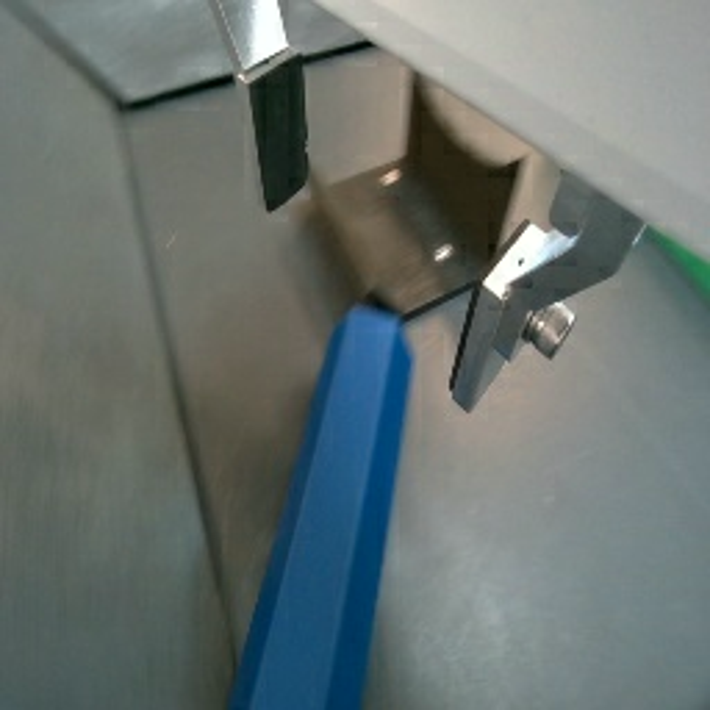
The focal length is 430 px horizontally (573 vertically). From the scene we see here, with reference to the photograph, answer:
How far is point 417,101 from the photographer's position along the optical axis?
0.331 m

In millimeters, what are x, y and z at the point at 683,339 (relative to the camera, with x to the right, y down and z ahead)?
(228, -8, 290)

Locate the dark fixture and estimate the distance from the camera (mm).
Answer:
(420, 212), 339 mm

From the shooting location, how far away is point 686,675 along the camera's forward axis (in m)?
0.196

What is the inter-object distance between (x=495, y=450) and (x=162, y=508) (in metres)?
0.180

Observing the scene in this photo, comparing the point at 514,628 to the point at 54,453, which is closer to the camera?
the point at 54,453

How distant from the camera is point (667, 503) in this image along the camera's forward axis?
0.771 feet

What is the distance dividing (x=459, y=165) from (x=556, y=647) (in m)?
0.229

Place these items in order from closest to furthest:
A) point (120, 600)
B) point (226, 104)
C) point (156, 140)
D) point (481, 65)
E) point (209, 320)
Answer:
point (481, 65) < point (120, 600) < point (209, 320) < point (156, 140) < point (226, 104)

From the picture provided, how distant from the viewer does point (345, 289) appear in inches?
12.19

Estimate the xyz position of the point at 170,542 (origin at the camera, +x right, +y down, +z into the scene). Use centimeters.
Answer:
(-8.2, 6.5, 19.9)

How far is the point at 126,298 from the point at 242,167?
15.1 centimetres

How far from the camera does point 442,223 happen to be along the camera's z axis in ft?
1.090

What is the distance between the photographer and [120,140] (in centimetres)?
38.9

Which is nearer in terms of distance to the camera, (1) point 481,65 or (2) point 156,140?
(1) point 481,65

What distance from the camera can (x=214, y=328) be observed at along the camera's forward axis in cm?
29.3

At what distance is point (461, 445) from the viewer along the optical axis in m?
0.252

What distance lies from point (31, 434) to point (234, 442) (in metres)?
0.099
